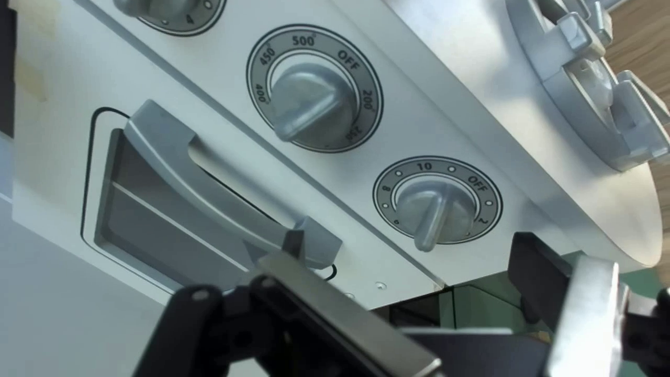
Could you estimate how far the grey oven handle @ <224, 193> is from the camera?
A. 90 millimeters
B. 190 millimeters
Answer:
B. 190 millimeters
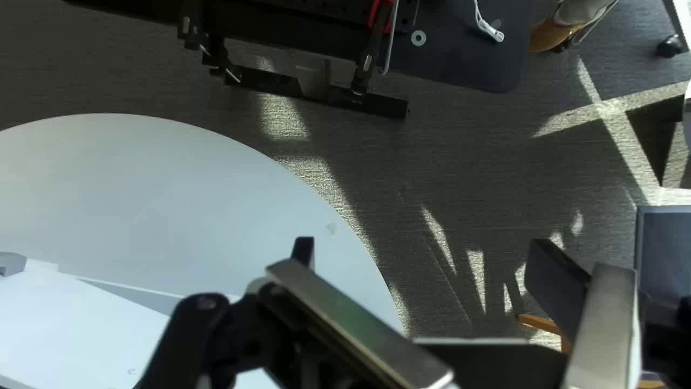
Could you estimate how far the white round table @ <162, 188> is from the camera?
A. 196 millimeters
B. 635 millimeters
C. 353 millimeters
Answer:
B. 635 millimeters
